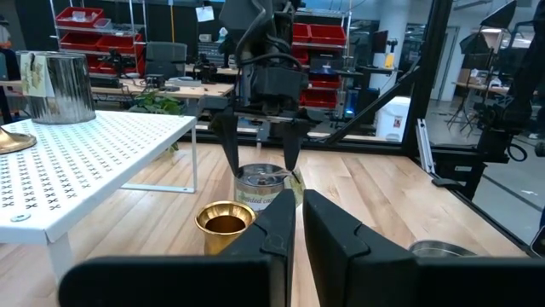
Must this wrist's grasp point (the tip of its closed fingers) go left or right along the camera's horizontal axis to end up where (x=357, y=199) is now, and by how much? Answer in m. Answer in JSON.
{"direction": "right", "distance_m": 0.143}

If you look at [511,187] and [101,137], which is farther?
[511,187]

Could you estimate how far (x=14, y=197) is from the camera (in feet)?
0.643

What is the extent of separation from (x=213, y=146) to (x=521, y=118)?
31.60 inches

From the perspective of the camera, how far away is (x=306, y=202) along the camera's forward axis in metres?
0.093

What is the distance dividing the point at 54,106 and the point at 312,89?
431.7cm

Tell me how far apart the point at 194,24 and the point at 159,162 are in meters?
4.536

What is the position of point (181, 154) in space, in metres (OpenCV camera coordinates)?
(-0.225, -0.004, 0.666)

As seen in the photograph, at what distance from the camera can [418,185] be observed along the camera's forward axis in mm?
589

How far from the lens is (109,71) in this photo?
265.6 centimetres

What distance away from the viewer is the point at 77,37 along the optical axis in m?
4.220

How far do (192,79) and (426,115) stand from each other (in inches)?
96.83

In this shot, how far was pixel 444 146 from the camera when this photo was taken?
0.787 m

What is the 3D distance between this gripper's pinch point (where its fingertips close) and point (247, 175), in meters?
0.260

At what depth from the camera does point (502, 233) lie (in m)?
0.435

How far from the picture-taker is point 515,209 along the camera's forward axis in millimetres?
2143

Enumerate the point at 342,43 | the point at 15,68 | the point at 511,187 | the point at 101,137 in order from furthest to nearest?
the point at 342,43 > the point at 511,187 > the point at 15,68 > the point at 101,137

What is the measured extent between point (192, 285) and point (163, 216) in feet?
1.404

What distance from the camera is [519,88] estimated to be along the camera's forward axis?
675mm

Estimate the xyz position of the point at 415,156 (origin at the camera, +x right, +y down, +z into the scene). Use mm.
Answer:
(384, 1, 752)

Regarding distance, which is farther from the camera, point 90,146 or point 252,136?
point 252,136

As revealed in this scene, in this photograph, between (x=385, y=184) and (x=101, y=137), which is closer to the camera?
(x=101, y=137)

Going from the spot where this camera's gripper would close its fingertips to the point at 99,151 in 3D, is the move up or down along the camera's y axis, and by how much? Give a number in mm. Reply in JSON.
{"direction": "up", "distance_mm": 24}

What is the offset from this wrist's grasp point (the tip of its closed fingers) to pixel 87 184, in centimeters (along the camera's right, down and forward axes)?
(-16.2, 0.4, 11.1)

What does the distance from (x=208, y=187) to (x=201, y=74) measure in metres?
3.086

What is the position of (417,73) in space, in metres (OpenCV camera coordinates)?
(0.366, -0.211, 0.702)

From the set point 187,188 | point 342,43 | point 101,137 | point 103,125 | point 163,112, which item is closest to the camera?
point 101,137
